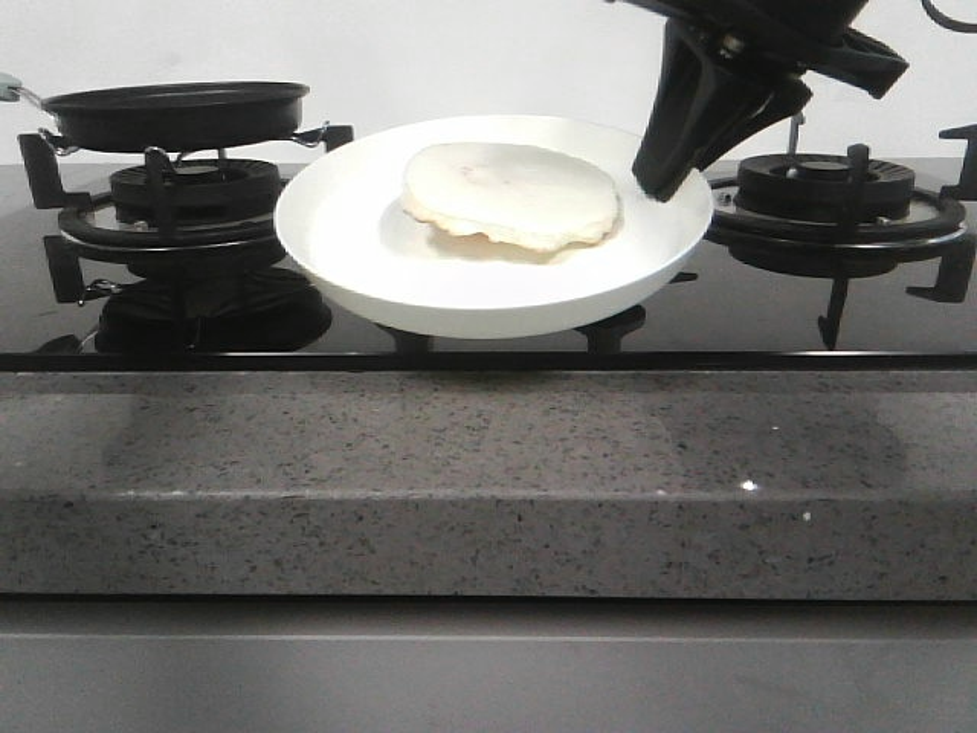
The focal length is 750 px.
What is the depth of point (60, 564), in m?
0.24
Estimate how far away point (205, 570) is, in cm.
24.4
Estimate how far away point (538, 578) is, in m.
0.24
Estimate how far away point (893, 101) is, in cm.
76.0
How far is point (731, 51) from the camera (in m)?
0.29
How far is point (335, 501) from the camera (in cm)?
23.3
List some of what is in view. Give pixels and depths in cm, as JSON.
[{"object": "black pan with green handle", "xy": [151, 116], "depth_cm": 42.9}, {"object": "fried egg", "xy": [541, 188], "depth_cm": 53.6}, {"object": "white round plate", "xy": [493, 226], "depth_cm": 29.7}, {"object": "black glass gas cooktop", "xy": [826, 257], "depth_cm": 44.3}]
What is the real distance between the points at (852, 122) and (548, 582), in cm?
70.5
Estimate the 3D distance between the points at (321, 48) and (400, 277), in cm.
54.6
